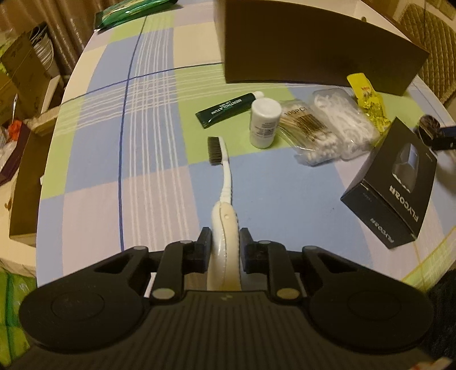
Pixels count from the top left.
> Tell me if the small white jar would slide into a 4cm opening without touching the sides. Yes or no?
yes
> what depth is the brown box at pixel (x=268, y=40) at
In centimeters, please. Round it.
approx. 20cm
